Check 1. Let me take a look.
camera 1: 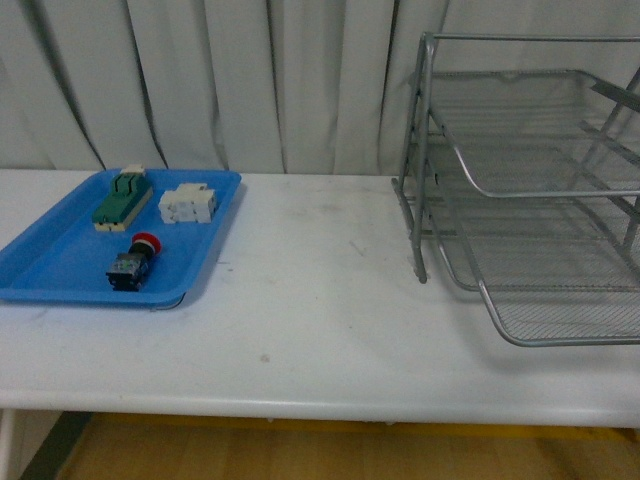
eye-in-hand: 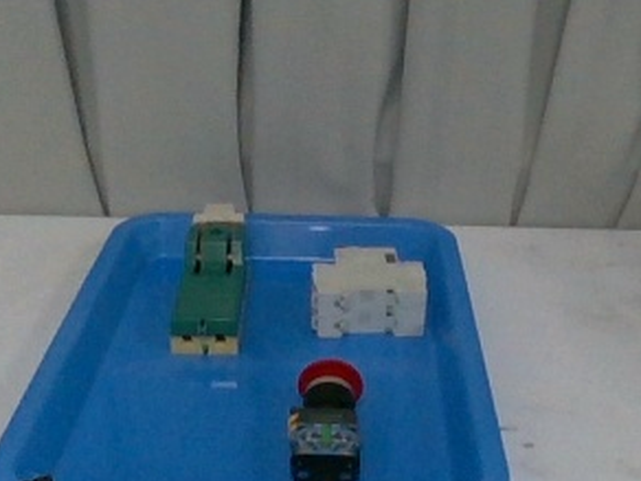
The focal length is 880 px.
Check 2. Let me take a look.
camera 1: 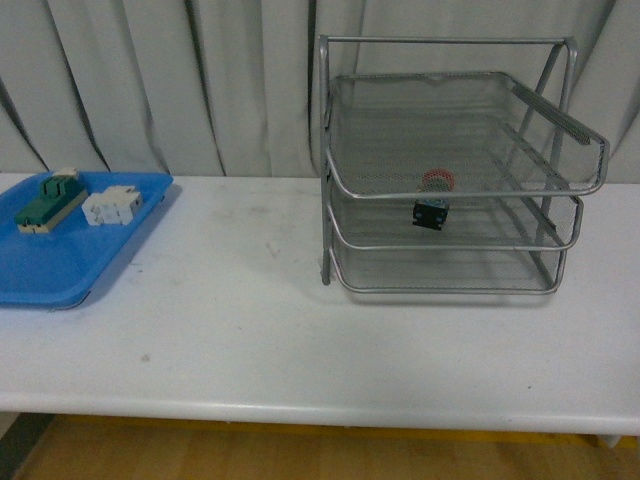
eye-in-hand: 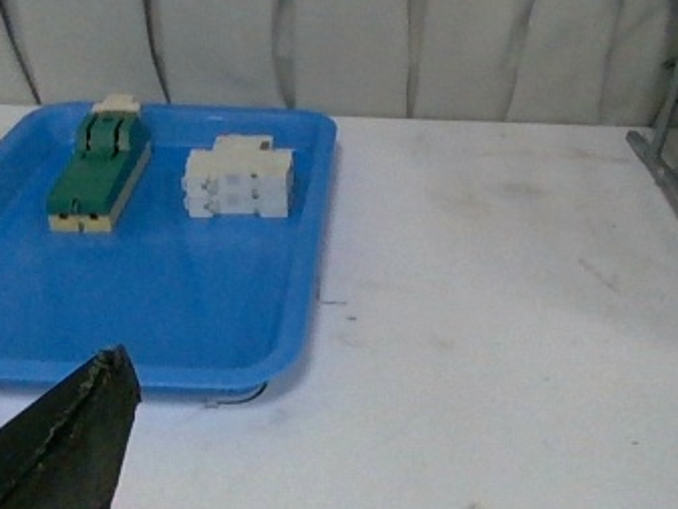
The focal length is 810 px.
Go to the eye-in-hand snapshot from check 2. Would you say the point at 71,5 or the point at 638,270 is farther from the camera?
The point at 71,5.
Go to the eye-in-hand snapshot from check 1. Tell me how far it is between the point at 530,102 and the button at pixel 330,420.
0.338 m.
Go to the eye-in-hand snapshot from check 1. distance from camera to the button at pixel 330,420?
0.461 m.
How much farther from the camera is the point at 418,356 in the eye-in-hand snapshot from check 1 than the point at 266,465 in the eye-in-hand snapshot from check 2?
0.155 m.
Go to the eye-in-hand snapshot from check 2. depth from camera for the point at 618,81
0.688 m.
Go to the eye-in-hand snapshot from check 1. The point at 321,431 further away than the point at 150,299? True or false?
False.
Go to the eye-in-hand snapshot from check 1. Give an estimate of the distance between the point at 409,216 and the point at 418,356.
0.186 m.
